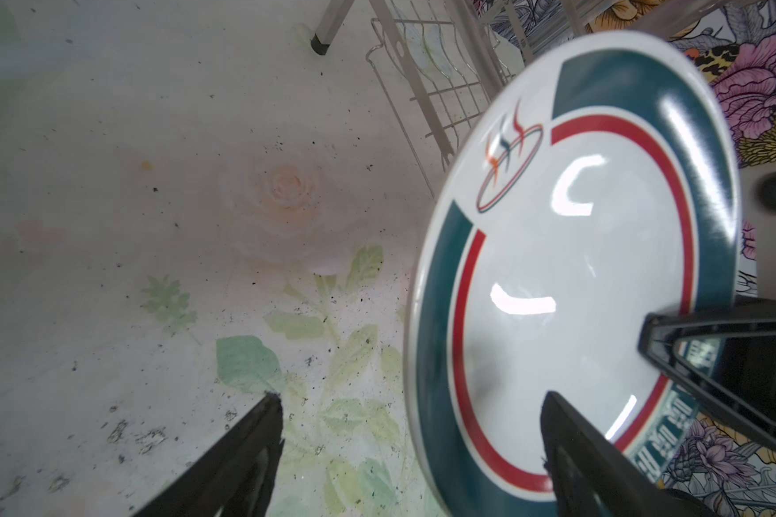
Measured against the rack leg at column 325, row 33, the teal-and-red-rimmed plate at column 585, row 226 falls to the right in the image.
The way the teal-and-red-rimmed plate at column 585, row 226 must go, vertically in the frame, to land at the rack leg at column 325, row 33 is up.
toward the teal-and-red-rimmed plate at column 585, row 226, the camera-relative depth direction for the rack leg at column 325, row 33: closer
